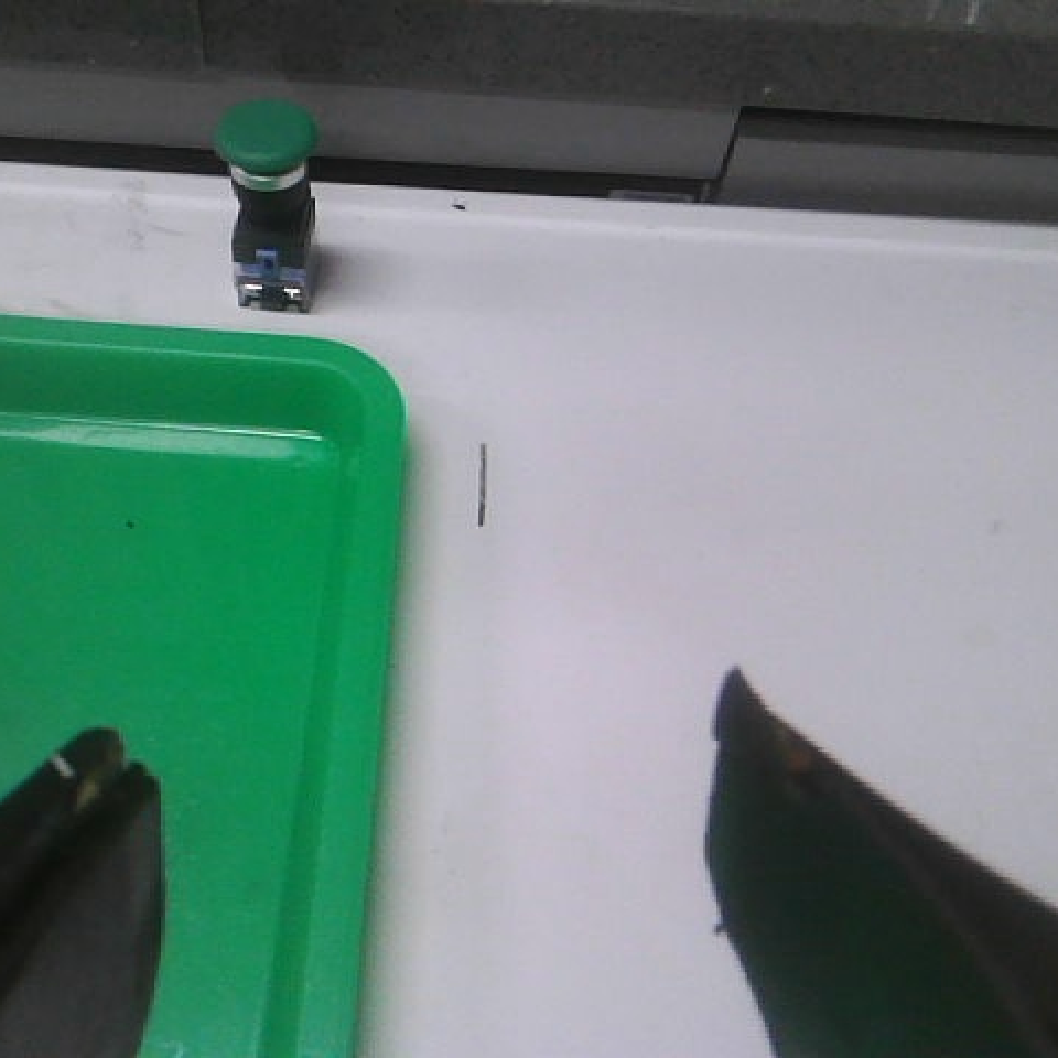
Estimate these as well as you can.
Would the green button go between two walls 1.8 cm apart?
no
